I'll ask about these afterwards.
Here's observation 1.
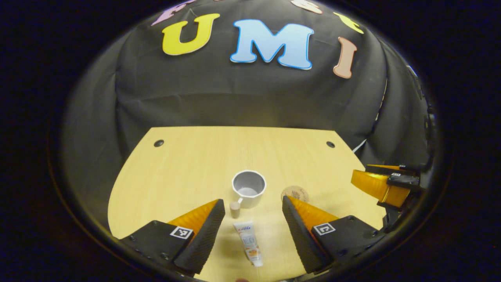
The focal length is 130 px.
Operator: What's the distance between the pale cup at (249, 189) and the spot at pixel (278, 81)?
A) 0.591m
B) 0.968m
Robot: A
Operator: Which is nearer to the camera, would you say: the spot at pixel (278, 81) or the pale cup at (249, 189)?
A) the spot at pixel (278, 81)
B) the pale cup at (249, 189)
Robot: B
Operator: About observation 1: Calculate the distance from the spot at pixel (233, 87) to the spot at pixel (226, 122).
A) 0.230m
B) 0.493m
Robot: A
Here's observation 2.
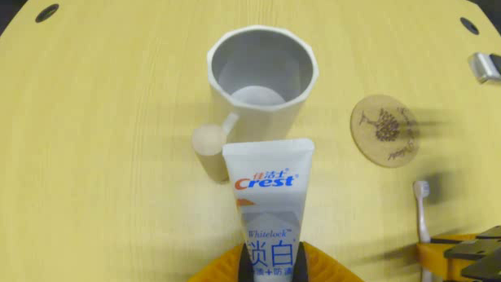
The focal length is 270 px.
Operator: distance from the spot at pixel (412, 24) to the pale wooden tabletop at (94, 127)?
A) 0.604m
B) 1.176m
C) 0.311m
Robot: A
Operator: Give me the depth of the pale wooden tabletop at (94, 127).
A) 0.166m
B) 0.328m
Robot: B
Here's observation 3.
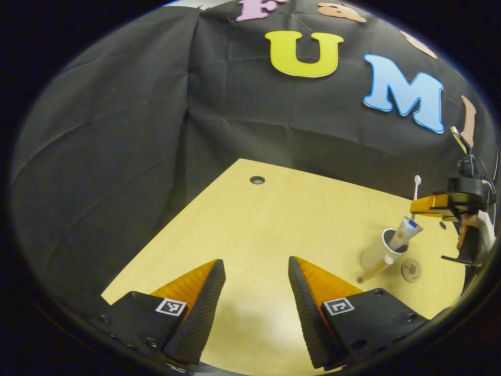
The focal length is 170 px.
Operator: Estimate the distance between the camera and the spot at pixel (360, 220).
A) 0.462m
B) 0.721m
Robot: A
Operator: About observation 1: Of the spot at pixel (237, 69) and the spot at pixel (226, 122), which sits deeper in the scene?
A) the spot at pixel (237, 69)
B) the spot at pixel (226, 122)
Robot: B
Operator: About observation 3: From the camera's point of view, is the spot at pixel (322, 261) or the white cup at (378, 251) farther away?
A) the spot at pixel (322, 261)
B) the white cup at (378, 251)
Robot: A
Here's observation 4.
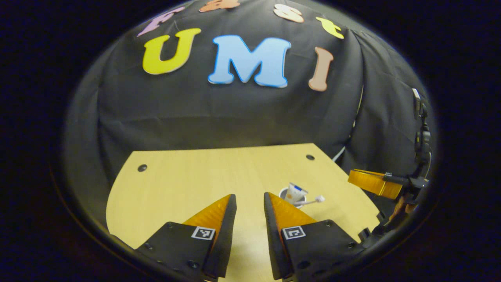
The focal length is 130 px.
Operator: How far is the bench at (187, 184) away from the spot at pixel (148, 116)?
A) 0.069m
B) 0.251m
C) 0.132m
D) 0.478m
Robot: D
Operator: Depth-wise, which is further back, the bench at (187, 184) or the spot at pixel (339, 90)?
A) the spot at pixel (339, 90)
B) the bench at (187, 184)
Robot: A
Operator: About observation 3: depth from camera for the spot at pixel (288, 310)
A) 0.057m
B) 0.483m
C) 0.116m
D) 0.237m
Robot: D
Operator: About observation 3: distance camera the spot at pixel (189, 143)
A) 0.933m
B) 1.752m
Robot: A
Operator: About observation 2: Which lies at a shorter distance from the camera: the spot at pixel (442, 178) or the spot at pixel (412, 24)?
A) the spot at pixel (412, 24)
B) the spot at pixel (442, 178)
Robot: B
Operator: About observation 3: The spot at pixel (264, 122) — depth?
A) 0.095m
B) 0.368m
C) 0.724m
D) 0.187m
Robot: C
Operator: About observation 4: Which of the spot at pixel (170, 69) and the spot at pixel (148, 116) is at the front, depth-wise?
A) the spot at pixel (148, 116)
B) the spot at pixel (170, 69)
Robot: B
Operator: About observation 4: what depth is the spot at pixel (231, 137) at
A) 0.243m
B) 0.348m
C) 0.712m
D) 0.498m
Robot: C
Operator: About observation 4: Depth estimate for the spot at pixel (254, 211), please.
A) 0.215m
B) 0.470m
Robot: B
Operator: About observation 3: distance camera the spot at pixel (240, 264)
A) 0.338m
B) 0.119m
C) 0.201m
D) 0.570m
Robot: A
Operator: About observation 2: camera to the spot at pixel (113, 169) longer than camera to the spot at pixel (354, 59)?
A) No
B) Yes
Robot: A
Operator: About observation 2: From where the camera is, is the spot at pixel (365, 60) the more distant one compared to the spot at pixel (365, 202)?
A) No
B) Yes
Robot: B
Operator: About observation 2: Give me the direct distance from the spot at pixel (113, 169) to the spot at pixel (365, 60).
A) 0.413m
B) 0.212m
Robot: A
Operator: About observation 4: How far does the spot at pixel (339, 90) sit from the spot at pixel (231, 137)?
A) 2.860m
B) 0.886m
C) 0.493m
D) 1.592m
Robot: B
